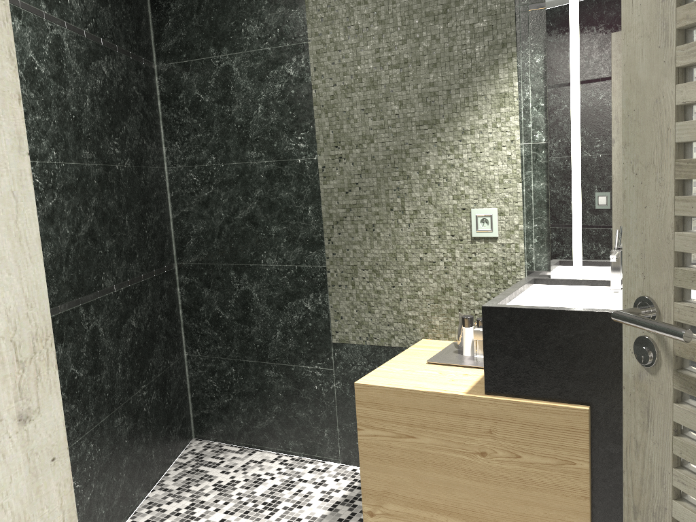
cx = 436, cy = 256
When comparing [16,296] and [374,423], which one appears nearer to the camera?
[16,296]

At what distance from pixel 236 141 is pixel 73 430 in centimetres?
158

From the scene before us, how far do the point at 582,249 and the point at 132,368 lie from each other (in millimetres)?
2183

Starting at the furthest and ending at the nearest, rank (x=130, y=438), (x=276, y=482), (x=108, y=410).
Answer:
(x=276, y=482) > (x=130, y=438) > (x=108, y=410)

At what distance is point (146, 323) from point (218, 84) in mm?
1303

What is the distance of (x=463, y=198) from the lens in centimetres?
270

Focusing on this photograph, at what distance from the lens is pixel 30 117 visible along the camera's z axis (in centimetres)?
217

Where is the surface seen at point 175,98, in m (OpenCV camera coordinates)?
(-1.45, -0.88, 3.29)

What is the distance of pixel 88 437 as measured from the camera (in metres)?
2.45

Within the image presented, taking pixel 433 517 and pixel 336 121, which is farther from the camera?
pixel 336 121

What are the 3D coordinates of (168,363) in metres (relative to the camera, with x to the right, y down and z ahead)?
(-1.49, 0.60, 3.30)

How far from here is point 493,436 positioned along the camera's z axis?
6.89 ft

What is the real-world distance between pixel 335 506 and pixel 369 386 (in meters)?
0.87

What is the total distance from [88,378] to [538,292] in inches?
74.8

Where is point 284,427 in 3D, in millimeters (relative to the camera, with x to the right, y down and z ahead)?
(-852, 951, 3309)

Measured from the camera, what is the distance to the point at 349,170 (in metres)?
2.92

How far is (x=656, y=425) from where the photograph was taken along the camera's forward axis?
1.18 meters

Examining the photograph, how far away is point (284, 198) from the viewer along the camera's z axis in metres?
3.10

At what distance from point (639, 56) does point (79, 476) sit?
2526 millimetres

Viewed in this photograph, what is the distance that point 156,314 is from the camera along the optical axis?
317 centimetres

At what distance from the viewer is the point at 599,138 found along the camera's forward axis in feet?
7.84

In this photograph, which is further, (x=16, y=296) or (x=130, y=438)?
(x=130, y=438)

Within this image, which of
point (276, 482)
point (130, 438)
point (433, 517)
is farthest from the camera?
point (276, 482)
